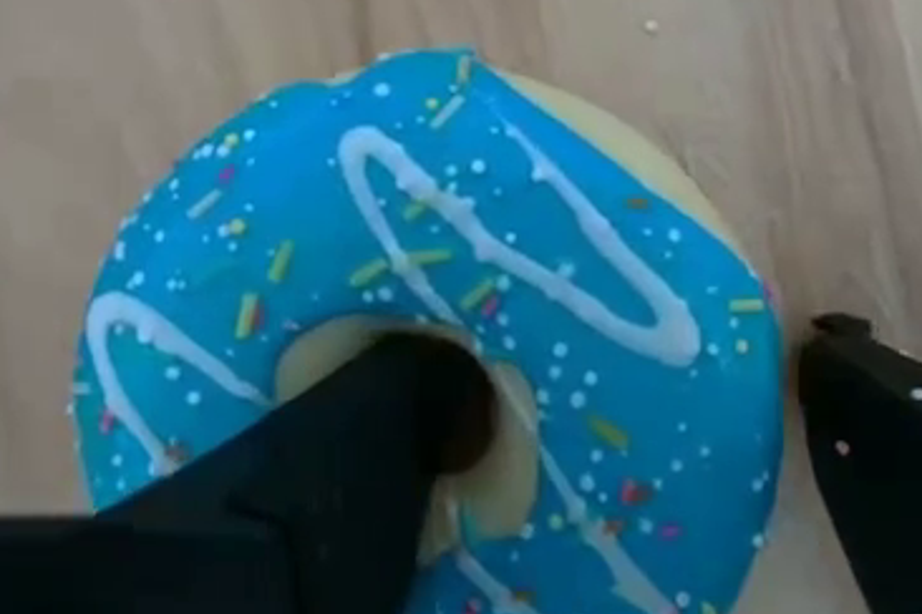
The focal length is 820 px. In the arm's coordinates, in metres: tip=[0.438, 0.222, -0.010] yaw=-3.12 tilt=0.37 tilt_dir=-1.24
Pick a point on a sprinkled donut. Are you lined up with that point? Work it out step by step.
Sprinkled donut: pixel (600, 348)
Going straight down, the gripper lands at: (621, 350)
Offset right in the image ≈ -0.001 m
Offset up in the image ≈ 0.006 m
Image right, in the arm's axes = (cos(yaw), sin(yaw)) = (cos(-3.12), sin(-3.12)) = (-1.000, -0.022)
Image up, in the arm's axes = (-sin(yaw), cos(yaw)) = (0.022, -1.000)
Move = offset right × image right + offset up × image up = -0.001 × (-1.000, -0.022) + 0.006 × (0.022, -1.000) = (0.001, -0.006) m
Target = tip + move = (0.438, 0.222) + (0.001, -0.006) = (0.439, 0.216) m
Length of the move = √(0.001² + (-0.006)²) = 0.006 m
Lined up (within 0.02 m)? 0.006 < 0.02, so yes
